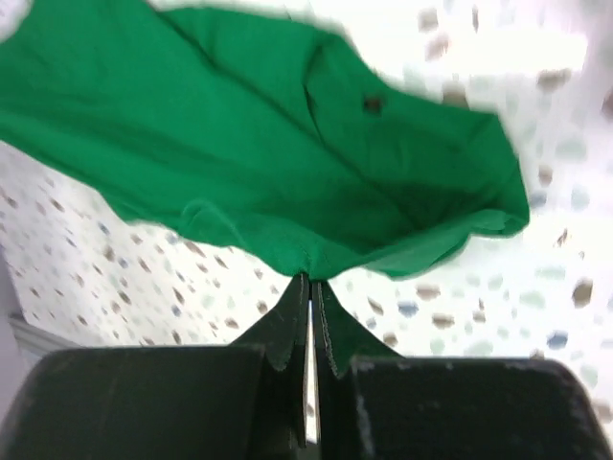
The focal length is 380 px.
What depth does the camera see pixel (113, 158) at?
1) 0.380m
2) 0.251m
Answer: 1) 0.380m
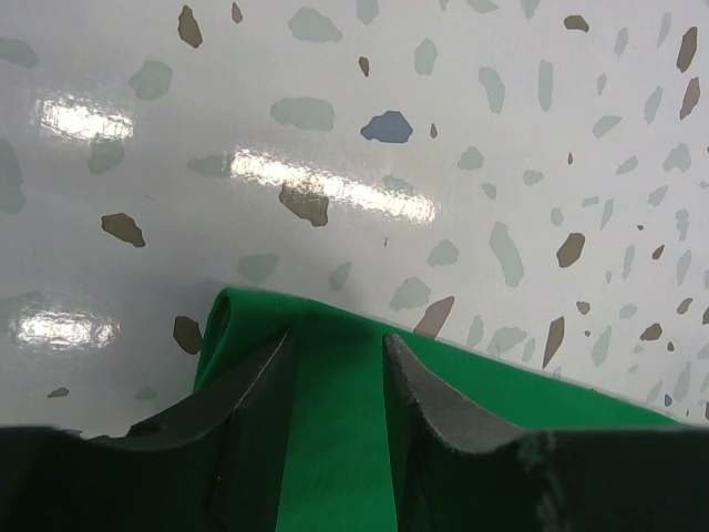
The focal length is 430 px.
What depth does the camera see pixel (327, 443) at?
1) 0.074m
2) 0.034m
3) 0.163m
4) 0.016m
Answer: 3) 0.163m
